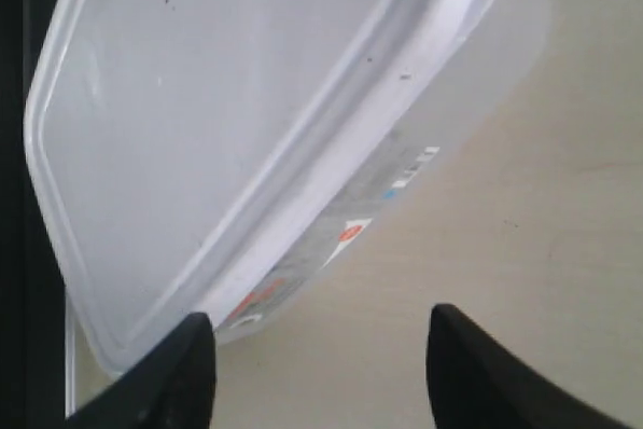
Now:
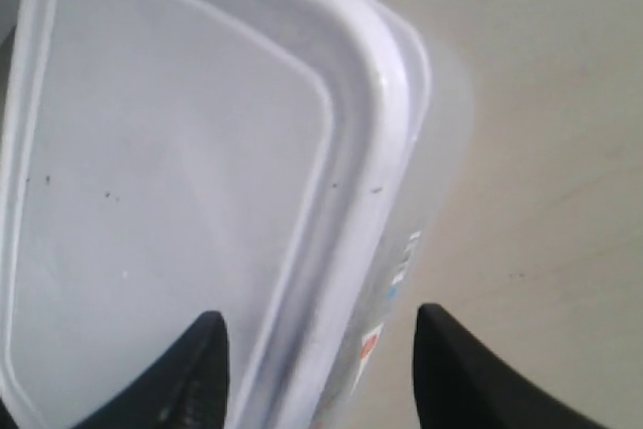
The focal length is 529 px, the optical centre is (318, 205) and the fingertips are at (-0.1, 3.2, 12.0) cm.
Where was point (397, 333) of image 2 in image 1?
[381, 237]
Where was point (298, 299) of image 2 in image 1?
[298, 156]
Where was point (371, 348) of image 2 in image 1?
[352, 236]
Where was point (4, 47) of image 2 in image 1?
out of view
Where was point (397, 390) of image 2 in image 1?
[361, 283]
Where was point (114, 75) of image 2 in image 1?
out of view
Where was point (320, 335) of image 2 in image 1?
[304, 193]
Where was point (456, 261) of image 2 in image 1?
[459, 191]
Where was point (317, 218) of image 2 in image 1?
[341, 87]
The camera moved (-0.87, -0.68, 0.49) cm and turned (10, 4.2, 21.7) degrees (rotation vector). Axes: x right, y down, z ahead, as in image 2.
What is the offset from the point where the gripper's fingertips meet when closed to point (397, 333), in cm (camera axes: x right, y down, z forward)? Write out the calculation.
Match in image 1: (381, 237)
Lens distortion: small
With the camera's turn undone = (381, 237) rotated by (-10, -4.2, -21.7) degrees = (369, 310)
Disparity in x = 369 - 397 = -28 px
Pixels from centre = 369 - 318 = 51 px
Depth = (focal length * move right - pixels from centre * move ahead) / disparity = (529 * (-0.87) - 51 * 0.49) / (-28) = (-460.23 - 24.99) / (-28) = -485.22 / (-28) = 17.3 cm
Right of the camera = (x - centre x) * depth / focal length = (397 - 318) * 17.3 / 529 = 2.6 cm
Down from the camera = (y - centre y) * depth / focal length = (333 - 205) * 17.3 / 529 = 4.2 cm
Offset = (right, down, depth) - fingertips = (2.6, 4.2, 17.3) - (-0.1, 3.2, 12.0) = (2.7, 1.0, 5.3) cm
Between the fingers? no
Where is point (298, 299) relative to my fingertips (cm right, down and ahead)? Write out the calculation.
Match in image 1: (298, 156)
Lens distortion: small
With the camera's turn undone = (298, 156) rotated by (-10, -4.2, -21.7) degrees = (260, 265)
Disparity in x = 260 - 298 = -38 px
Pixels from centre = 260 - 318 = -58 px
Depth = (focal length * move right - pixels from centre * move ahead) / disparity = (529 * (-0.87) - (-58) * 0.49) / (-38) = (-460.23 - (-28.42)) / (-38) = -431.81 / (-38) = 11.4 cm
Right of the camera = (x - centre x) * depth / focal length = (298 - 318) * 11.4 / 529 = -0.4 cm
Down from the camera = (y - centre y) * depth / focal length = (299 - 205) * 11.4 / 529 = 2.0 cm
Offset = (right, down, depth) - fingertips = (-0.4, 2.0, 11.4) - (-0.1, 3.2, 12.0) = (-0.3, -1.2, -0.6) cm
Between the fingers? maybe
